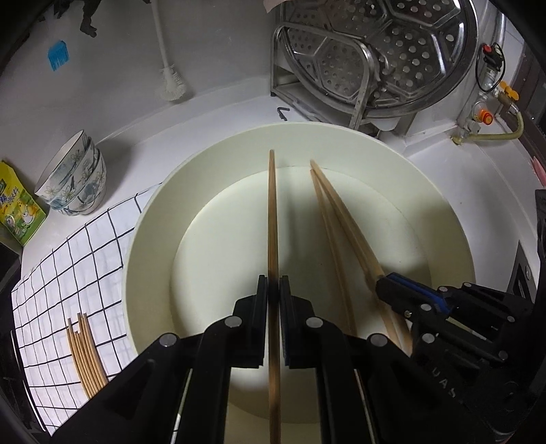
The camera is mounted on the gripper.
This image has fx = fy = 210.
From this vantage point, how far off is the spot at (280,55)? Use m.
Somewhere near 0.280 m.
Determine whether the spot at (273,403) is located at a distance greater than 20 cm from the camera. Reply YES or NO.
NO
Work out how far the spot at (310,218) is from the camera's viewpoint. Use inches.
The depth is 8.1 in.
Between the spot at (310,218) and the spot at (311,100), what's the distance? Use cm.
That's roughly 24.5 cm.
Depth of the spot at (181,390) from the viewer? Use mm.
About 54 mm.
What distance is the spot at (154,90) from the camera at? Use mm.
Roughly 253 mm from the viewpoint.
